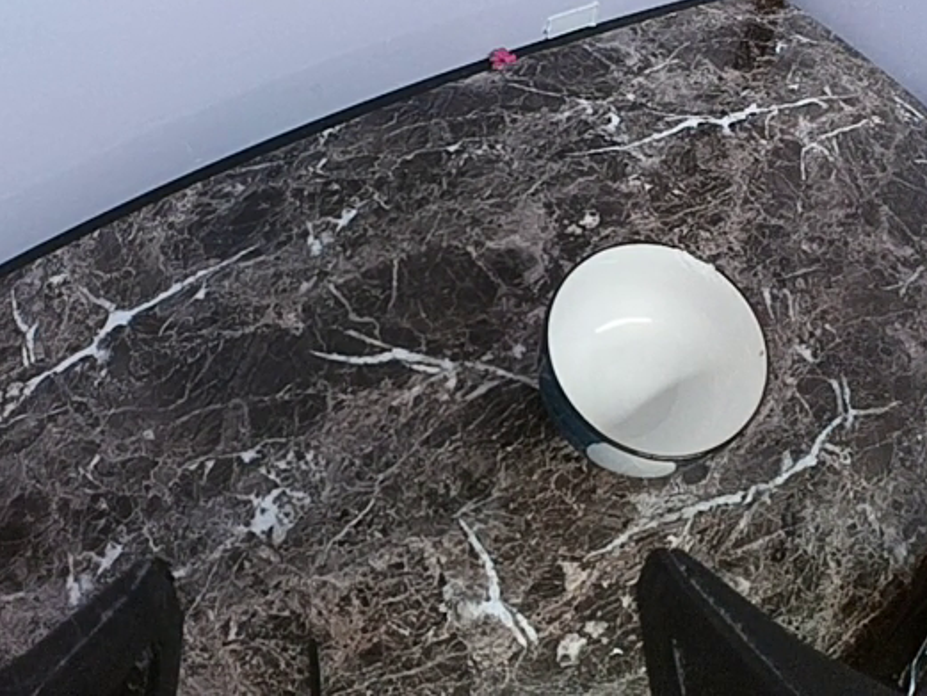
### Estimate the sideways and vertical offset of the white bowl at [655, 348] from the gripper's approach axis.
right: 5.3 inches / down: 2.9 inches

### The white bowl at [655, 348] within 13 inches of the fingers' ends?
yes

